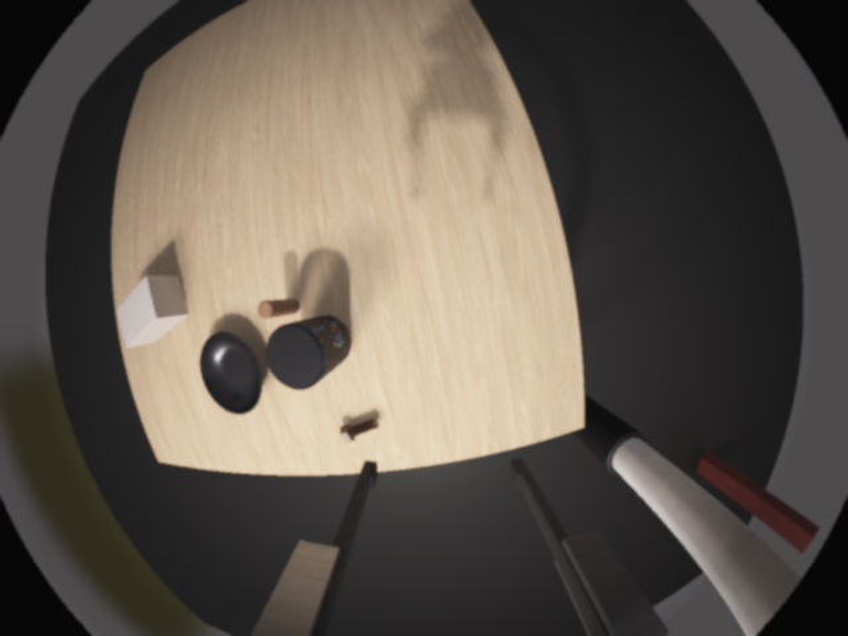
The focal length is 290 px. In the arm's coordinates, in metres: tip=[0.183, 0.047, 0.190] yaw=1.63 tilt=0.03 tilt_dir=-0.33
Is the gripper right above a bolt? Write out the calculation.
Bolt: pixel (358, 428)
Where the gripper would land: (436, 363)
Error right in the picture: about -0.110 m
Error up in the picture: about -0.095 m
Picture right, in the arm's axes = (cos(yaw), sin(yaw)) = (cos(1.63), sin(1.63)) = (-0.059, 0.998)
Picture up, in the arm's axes = (-sin(yaw), cos(yaw)) = (-0.998, -0.059)
Move = error right * picture right + error up * picture up = -0.110 * (-0.059, 0.998) + (-0.095) * (-0.998, -0.059) = (0.101, -0.104) m
Goal = tip + move = (0.183, 0.047) + (0.101, -0.104) = (0.284, -0.057) m
Length of the move = sqrt(0.101^2 + (-0.104)^2) = 0.145 m
Lined up (within 0.02 m)? 0.145 >= 0.02, so no
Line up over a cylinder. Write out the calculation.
Cylinder: pixel (277, 308)
Where the gripper would land: (436, 363)
Error right in the picture: about -0.193 m
Error up in the picture: about 0.081 m
Picture right, in the arm's axes = (cos(yaw), sin(yaw)) = (cos(1.63), sin(1.63)) = (-0.059, 0.998)
Picture up, in the arm's axes = (-sin(yaw), cos(yaw)) = (-0.998, -0.059)
Move = error right * picture right + error up * picture up = -0.193 * (-0.059, 0.998) + 0.081 * (-0.998, -0.059) = (-0.069, -0.197) m
Goal = tip + move = (0.183, 0.047) + (-0.069, -0.197) = (0.114, -0.150) m
Length of the move = sqrt((-0.069)^2 + (-0.197)^2) = 0.209 m
Lined up to begin with (within 0.02 m)? 0.209 >= 0.02, so no
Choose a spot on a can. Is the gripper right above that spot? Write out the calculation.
Can: pixel (308, 350)
Where the gripper would land: (436, 363)
Error right in the picture: about -0.133 m
Error up in the picture: about 0.038 m
Picture right, in the arm's axes = (cos(yaw), sin(yaw)) = (cos(1.63), sin(1.63)) = (-0.059, 0.998)
Picture up, in the arm's axes = (-sin(yaw), cos(yaw)) = (-0.998, -0.059)
Move = error right * picture right + error up * picture up = -0.133 * (-0.059, 0.998) + 0.038 * (-0.998, -0.059) = (-0.030, -0.135) m
Goal = tip + move = (0.183, 0.047) + (-0.030, -0.135) = (0.153, -0.088) m
Length of the move = sqrt((-0.030)^2 + (-0.135)^2) = 0.138 m
Lined up (within 0.02 m)? 0.138 >= 0.02, so no
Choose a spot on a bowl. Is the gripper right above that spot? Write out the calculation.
Bowl: pixel (231, 372)
Where the gripper would land: (436, 363)
Error right in the picture: about -0.334 m
Error up in the picture: about -0.028 m
Picture right, in the arm's axes = (cos(yaw), sin(yaw)) = (cos(1.63), sin(1.63)) = (-0.059, 0.998)
Picture up, in the arm's axes = (-sin(yaw), cos(yaw)) = (-0.998, -0.059)
Move = error right * picture right + error up * picture up = -0.334 * (-0.059, 0.998) + (-0.028) * (-0.998, -0.059) = (0.048, -0.332) m
Goal = tip + move = (0.183, 0.047) + (0.048, -0.332) = (0.231, -0.285) m
Length of the move = sqrt(0.048^2 + (-0.332)^2) = 0.335 m
Lined up (within 0.02 m)? 0.335 >= 0.02, so no
